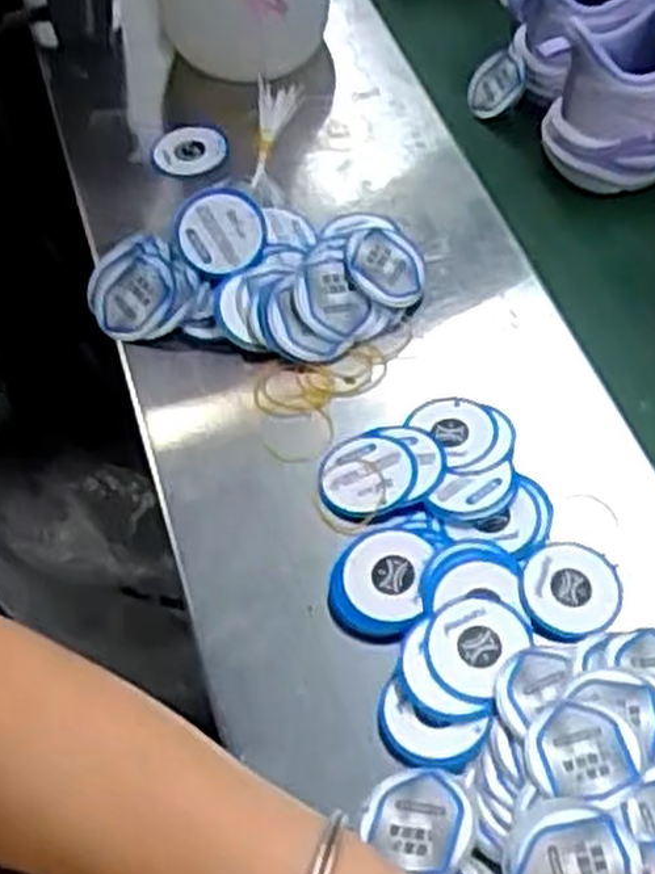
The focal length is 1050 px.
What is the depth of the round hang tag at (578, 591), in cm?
48.9
